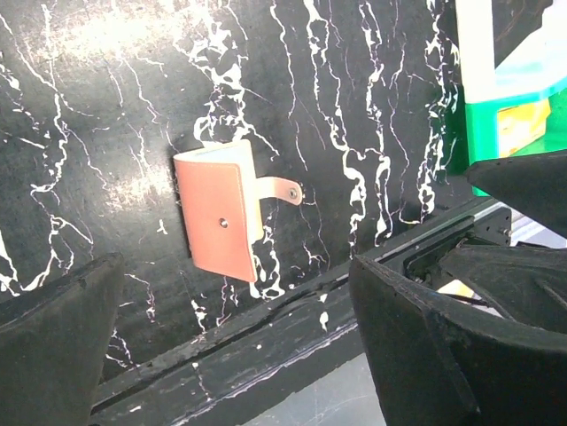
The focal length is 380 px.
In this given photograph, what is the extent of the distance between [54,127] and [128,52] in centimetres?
8.3

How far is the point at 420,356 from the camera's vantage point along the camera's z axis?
9.5 centimetres

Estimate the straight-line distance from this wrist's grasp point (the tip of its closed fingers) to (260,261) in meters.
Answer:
0.268

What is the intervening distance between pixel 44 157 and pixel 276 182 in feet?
0.679

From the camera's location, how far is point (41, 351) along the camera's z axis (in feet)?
0.271

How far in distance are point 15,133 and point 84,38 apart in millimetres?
90

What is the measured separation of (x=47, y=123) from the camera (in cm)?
27.8

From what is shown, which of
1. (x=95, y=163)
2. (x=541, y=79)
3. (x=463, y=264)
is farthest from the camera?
(x=541, y=79)

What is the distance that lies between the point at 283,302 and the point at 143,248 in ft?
0.583

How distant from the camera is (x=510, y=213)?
0.601 m

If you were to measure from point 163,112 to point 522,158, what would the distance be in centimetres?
26.1

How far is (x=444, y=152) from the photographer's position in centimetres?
50.3

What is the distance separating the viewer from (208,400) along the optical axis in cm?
43.6

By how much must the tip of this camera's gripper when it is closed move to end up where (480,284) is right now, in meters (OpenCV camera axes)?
(0.110, 0.014, 0.039)

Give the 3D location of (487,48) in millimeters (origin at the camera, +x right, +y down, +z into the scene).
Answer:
(213, -173, 428)

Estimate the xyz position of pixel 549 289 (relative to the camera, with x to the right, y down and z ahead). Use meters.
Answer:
(0.110, 0.032, 0.171)

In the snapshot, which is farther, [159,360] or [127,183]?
[159,360]

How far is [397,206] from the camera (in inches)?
19.27

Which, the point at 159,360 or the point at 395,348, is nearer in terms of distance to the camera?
the point at 395,348

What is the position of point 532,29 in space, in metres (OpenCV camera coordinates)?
(0.302, -0.224, 0.504)

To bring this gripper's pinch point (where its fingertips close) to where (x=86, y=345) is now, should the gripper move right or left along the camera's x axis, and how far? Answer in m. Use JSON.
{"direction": "left", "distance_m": 0.040}

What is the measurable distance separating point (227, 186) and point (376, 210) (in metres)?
0.237

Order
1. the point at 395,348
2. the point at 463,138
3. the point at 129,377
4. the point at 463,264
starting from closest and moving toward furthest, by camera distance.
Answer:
the point at 395,348 → the point at 463,264 → the point at 129,377 → the point at 463,138

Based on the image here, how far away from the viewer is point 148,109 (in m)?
0.313

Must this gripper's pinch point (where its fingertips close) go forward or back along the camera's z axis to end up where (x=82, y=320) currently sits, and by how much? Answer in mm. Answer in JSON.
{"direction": "back", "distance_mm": 42}

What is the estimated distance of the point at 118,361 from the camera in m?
0.364

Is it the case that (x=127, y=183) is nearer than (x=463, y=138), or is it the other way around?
(x=127, y=183)
